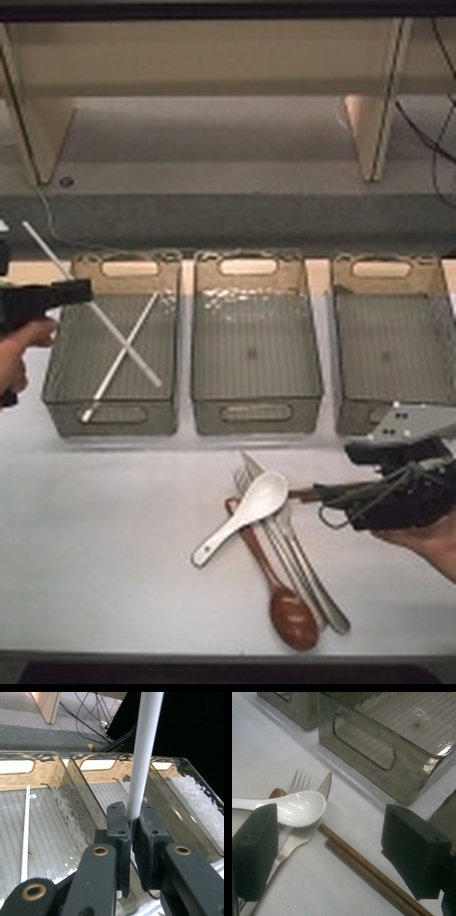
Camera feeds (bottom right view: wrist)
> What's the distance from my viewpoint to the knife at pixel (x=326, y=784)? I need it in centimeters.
24.5 centimeters
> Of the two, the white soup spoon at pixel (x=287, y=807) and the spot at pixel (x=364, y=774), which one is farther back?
the spot at pixel (x=364, y=774)
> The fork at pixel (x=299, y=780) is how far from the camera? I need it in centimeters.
24.7 centimeters
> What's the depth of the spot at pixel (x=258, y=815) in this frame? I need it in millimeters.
83 millimeters
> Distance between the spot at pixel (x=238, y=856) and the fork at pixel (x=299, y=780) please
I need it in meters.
0.190 meters
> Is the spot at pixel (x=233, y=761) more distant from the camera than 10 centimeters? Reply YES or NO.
YES
